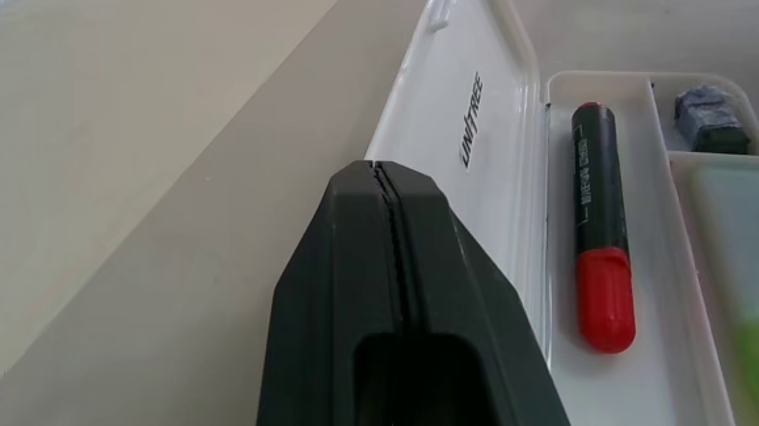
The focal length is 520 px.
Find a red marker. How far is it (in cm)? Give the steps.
Pixel: (603, 262)
Endpoints: (575, 229), (625, 225)
Size in the image = sqrt((625 - 575)^2 + (229 - 225)^2) = 50 px
Actual size: about 1.7 cm
Distance = focal length * actual size / size in the image = 520 * 1.7 / 50 = 17.7 cm
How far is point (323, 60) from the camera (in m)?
0.352
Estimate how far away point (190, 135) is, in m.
0.309
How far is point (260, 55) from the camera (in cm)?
37.1
